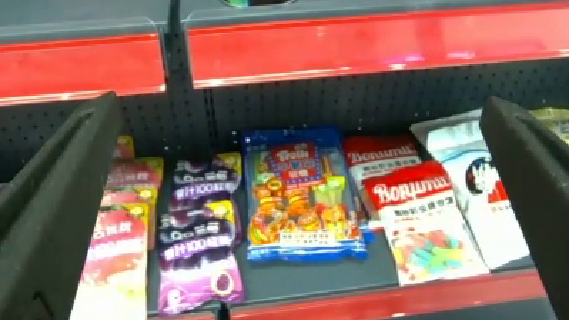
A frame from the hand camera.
The actual distance between the candy bags at [304, 195] and point [502, 290] is close to 30cm.
The distance from the camera to the candy bags at [304, 195] is 69cm.
The real-world distance between point [255, 223] and point [374, 295] is approximately 18cm.
The range from the camera to point [318, 102] is 76cm.
Along the camera's viewing axis, point [255, 223] is 65cm out.
Point [318, 102] lies at a distance from point [342, 142] of about 9cm.
As far as I can tell, point [146, 42] is 30cm from the camera.
Along the camera's viewing axis, point [502, 290] is 66cm out.
